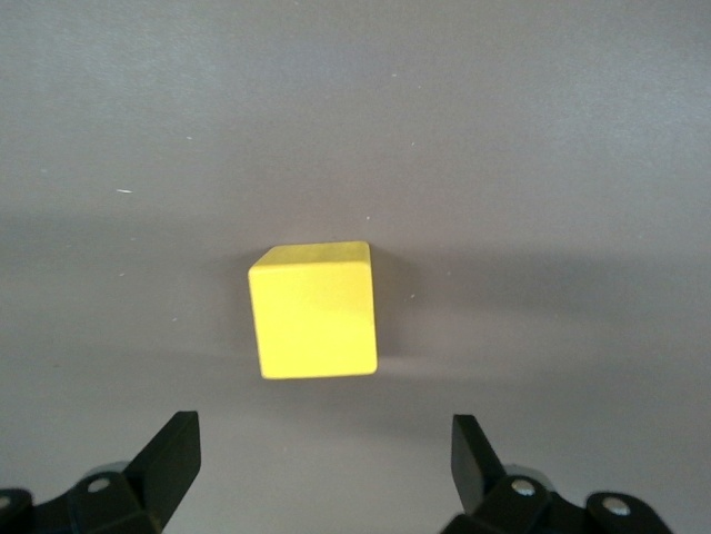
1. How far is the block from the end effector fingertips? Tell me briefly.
My estimate: 4.5cm.
